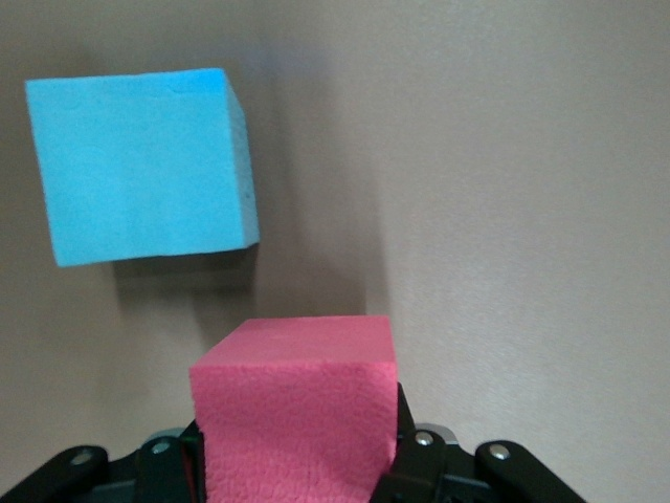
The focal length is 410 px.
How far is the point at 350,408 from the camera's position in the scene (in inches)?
4.44

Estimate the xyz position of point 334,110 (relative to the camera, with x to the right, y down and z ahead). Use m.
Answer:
(-0.001, -0.065, 0.185)

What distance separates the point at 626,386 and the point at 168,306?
8.82 inches

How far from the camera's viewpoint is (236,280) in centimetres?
19.3

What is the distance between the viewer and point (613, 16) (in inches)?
6.97

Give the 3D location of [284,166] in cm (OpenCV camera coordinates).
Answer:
(-2.5, -4.0, 18.8)

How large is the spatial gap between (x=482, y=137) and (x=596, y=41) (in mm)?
65

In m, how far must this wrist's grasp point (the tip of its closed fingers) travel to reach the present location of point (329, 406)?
0.054

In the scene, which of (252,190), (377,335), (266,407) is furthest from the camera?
(252,190)

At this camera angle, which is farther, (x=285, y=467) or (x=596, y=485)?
(x=596, y=485)

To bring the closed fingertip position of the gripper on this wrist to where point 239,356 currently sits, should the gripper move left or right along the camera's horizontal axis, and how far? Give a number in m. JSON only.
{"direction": "left", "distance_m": 0.019}

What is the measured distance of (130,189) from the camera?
12.7 centimetres

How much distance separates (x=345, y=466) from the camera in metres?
0.114

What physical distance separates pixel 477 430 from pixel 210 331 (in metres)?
0.139

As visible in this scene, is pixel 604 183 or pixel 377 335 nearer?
pixel 377 335

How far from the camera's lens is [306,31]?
0.181 m

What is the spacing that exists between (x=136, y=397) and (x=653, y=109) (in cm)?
27.8

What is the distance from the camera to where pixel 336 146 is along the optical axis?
18.6 centimetres

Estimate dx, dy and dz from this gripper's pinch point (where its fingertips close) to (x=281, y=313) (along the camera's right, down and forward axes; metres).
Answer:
(-0.016, -0.031, 0.030)

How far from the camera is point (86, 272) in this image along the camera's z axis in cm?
19.5

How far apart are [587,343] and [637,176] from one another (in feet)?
0.262

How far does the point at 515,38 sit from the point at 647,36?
0.057m

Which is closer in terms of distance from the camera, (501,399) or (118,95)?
(118,95)

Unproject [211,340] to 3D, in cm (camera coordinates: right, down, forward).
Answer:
(-6.1, 4.2, 19.6)

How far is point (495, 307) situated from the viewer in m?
0.191

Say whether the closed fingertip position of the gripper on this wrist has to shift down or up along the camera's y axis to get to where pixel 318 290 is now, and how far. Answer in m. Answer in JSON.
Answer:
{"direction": "up", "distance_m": 0.042}

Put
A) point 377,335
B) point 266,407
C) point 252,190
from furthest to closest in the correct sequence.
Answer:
1. point 252,190
2. point 377,335
3. point 266,407
